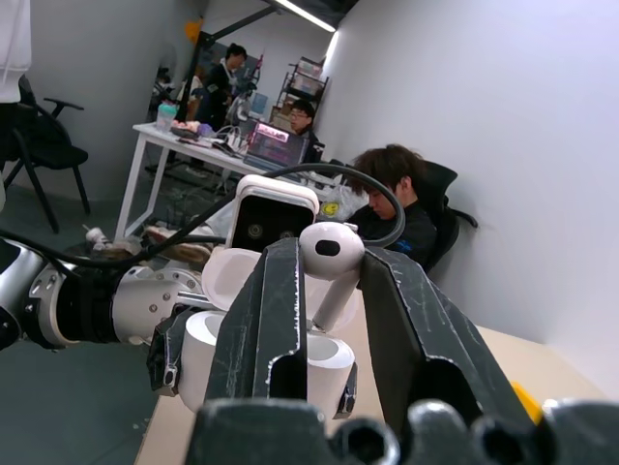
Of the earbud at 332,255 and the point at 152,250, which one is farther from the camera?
point at 152,250
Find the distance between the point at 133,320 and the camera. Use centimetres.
26.6
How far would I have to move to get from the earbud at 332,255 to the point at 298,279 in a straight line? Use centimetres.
2.8
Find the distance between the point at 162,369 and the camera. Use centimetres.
12.8
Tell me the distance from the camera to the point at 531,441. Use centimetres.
4.6
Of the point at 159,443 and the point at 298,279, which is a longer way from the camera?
point at 159,443
